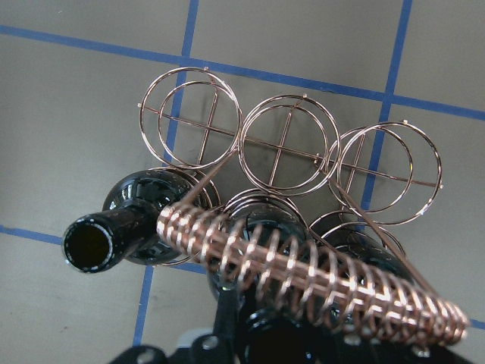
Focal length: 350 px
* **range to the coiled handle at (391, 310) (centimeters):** 9.3
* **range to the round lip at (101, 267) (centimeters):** 16.5
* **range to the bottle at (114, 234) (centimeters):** 16.4
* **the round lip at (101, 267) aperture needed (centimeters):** 2.4
